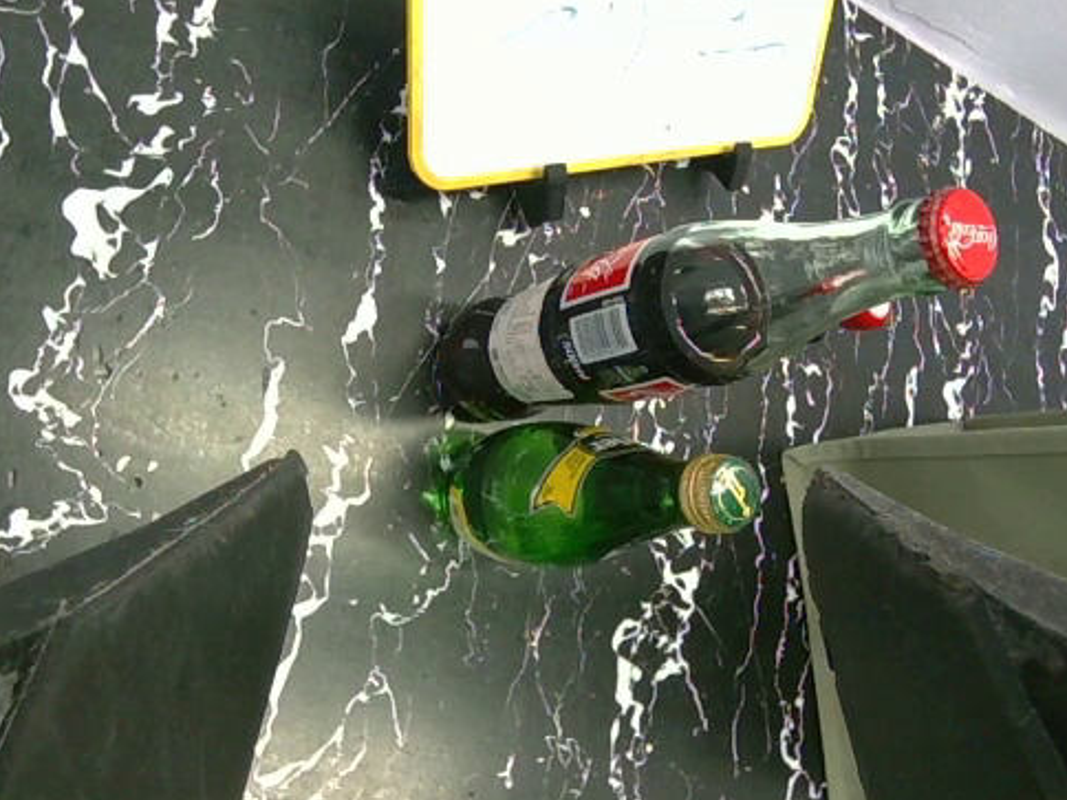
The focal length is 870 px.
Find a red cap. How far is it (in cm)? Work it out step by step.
Position in the image: (957, 228)
Edge pixels: (943, 190), (974, 282)
Size in pixels = √((974 - 943)² + (282 - 190)²) = 97 px
Real size ≈ 2.6 cm
Distance = focal length × real size / size in pixels = 870 × 2.6 / 97 = 23.3 cm
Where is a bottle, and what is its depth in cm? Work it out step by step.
Position in the image: (682, 309)
Edge pixels: (697, 225), (733, 380)
Size in pixels = √((733 - 697)² + (380 - 225)²) = 159 px
Real size ≈ 5.5 cm
Distance = focal length × real size / size in pixels = 870 × 5.5 / 159 = 30.1 cm
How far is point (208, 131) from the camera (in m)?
0.401
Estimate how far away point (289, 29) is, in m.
0.428
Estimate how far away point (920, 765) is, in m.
0.097
